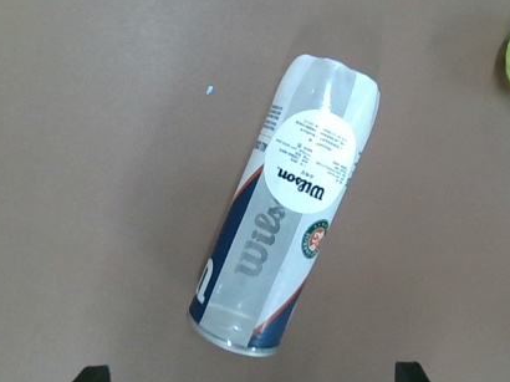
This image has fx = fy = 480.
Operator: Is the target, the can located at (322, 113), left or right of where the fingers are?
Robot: Right
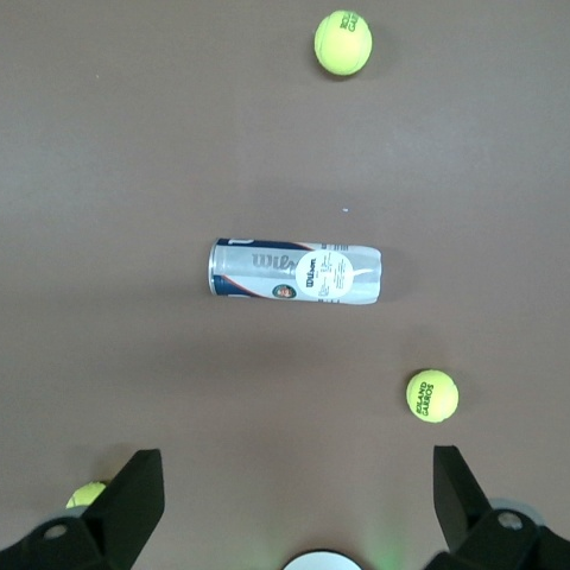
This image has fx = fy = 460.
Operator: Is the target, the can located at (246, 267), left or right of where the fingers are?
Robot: Left
